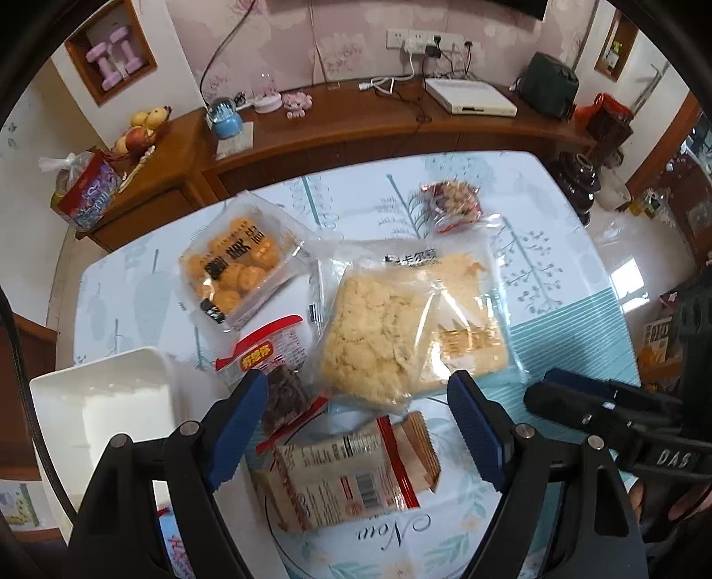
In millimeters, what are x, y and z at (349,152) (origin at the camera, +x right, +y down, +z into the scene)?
(-16, -485, 793)

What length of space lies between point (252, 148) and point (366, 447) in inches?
33.44

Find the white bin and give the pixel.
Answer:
(103, 401)

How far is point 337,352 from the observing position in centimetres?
15.5

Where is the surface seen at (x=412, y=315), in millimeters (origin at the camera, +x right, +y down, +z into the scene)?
(34, 8, 156)

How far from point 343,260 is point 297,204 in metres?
0.084

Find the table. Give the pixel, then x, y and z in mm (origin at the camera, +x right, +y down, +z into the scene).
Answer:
(556,249), at (213, -56, 228)

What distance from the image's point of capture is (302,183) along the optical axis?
0.262m

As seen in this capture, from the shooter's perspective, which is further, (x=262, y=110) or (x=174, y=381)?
(x=262, y=110)

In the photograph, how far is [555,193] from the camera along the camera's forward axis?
0.255 meters

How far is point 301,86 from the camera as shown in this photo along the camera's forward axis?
0.831 metres

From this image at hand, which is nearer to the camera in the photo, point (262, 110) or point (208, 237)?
point (208, 237)

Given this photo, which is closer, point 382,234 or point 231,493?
point 231,493

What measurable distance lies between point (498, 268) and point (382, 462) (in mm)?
187

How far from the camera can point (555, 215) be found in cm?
24.2

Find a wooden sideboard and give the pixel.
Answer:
[356,120]

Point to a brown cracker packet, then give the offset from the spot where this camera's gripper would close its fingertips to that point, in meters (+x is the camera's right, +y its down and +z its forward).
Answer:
(347, 472), offset (-0.004, 0.073, 0.019)

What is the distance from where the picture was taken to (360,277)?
164 mm

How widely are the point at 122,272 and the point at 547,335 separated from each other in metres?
0.456

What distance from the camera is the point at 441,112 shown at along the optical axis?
0.751m

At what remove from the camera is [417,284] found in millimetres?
162
